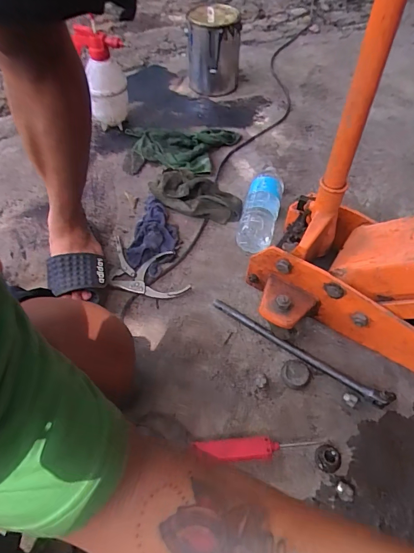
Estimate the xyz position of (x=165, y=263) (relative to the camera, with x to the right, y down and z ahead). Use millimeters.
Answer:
(-91, -28, 817)

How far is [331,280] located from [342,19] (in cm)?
154.6

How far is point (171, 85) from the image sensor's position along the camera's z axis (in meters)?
1.252

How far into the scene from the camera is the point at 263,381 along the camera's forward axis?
653mm

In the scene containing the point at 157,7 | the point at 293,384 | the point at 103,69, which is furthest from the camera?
the point at 157,7

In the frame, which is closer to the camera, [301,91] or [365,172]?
[365,172]

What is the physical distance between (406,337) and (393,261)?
14.5 centimetres

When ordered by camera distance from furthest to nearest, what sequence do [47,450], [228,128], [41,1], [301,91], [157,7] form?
[157,7]
[301,91]
[228,128]
[41,1]
[47,450]

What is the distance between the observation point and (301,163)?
1.041 metres

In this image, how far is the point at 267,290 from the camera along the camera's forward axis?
26.97 inches

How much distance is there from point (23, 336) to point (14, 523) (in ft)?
0.341

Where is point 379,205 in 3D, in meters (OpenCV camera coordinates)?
(0.438, -0.180, 0.954)

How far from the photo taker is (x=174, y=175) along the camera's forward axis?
920 mm

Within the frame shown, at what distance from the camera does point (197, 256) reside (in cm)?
84.7

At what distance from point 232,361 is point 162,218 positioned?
1.263 ft

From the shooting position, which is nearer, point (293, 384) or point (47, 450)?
point (47, 450)

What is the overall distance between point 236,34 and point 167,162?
0.462m

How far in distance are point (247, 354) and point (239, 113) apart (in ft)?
2.579

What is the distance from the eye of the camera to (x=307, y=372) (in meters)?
0.676

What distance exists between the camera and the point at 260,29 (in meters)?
1.581

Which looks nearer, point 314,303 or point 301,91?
point 314,303

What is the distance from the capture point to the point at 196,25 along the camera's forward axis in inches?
42.31

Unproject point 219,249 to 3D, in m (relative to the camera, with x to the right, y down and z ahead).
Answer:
(0.029, -0.061, 0.850)
